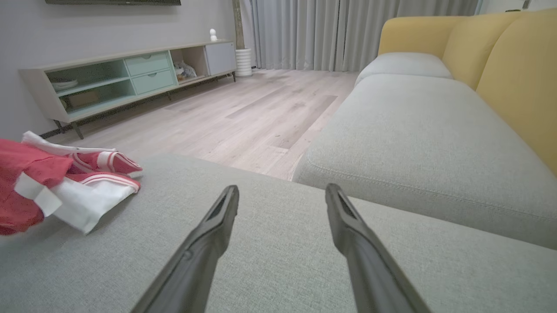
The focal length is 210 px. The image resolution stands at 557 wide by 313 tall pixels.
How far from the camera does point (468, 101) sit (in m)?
0.76

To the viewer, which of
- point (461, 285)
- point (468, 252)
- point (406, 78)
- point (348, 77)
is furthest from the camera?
point (348, 77)

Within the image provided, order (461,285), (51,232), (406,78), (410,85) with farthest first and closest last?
(406,78) > (410,85) > (51,232) > (461,285)

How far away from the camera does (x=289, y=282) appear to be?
221 millimetres

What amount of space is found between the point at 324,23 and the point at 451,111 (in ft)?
9.84

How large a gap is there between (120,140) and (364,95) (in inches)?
61.77

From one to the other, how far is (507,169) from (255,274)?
21.01 inches

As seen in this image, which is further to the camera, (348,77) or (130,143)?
(348,77)

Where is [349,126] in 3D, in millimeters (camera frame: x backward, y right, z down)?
(-609, 199, -136)

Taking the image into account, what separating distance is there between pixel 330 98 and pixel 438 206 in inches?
72.66

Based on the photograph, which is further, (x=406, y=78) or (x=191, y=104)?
(x=191, y=104)

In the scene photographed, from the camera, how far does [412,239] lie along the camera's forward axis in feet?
0.88

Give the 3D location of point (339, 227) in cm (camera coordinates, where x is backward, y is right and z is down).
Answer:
(-8.1, 2.3, 2.0)

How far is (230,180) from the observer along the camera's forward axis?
15.93 inches

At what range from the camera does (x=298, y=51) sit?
10.801 feet

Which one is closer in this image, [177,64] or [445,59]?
[445,59]

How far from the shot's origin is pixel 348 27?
2.87 meters

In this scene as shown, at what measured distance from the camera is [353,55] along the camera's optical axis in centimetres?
301.3

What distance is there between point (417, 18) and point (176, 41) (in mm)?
2510

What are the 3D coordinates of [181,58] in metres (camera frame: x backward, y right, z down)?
(-2.413, -1.107, -1.320)

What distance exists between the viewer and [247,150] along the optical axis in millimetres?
1267

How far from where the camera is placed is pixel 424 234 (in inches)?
10.98

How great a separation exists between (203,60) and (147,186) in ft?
7.91
